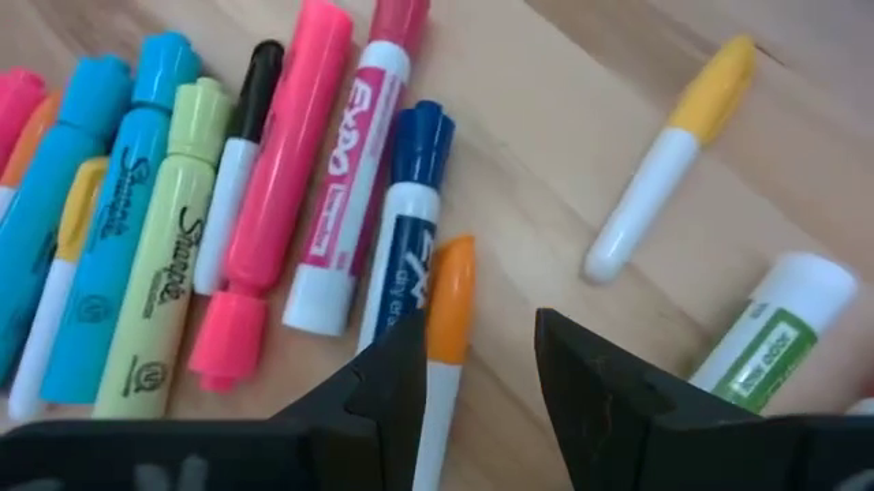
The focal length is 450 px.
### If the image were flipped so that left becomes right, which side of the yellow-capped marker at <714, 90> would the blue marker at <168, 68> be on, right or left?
Right.

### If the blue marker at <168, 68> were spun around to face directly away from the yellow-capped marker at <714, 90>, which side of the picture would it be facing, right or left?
Left.

